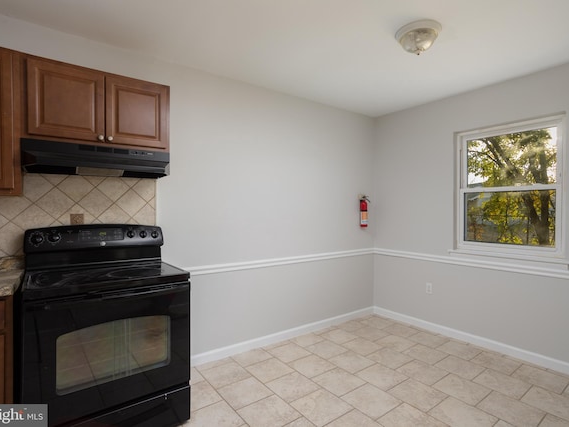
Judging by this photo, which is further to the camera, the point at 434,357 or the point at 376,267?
the point at 376,267

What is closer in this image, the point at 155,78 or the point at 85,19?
the point at 85,19

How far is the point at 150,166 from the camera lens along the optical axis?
216 centimetres

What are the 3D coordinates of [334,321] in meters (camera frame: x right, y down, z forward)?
(0.57, 1.23, 3.69)

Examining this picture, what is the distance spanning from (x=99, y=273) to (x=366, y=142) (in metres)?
3.21

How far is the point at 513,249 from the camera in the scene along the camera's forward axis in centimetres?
293

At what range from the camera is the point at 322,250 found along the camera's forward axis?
11.9ft

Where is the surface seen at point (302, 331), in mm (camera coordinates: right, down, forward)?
(195, 1240, 3425)

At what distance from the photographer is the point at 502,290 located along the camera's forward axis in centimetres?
292

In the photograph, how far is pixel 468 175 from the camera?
3.27m

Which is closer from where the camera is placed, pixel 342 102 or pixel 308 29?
pixel 308 29

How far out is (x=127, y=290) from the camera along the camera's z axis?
1.81 m

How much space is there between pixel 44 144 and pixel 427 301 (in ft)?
11.8

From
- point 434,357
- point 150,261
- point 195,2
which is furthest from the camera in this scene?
point 434,357

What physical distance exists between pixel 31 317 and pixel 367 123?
3.70 meters

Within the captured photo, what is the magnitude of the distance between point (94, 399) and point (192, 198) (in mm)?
1487

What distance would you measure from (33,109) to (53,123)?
0.36 feet

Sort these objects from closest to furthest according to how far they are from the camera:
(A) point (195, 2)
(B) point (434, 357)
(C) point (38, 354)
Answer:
(C) point (38, 354)
(A) point (195, 2)
(B) point (434, 357)

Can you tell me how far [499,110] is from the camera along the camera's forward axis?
9.60 feet

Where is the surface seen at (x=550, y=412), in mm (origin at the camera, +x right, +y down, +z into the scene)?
(1727, 1290, 2043)

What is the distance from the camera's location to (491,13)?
1.90 metres

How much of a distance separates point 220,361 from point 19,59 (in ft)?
8.22

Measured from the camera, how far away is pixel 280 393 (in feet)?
7.62
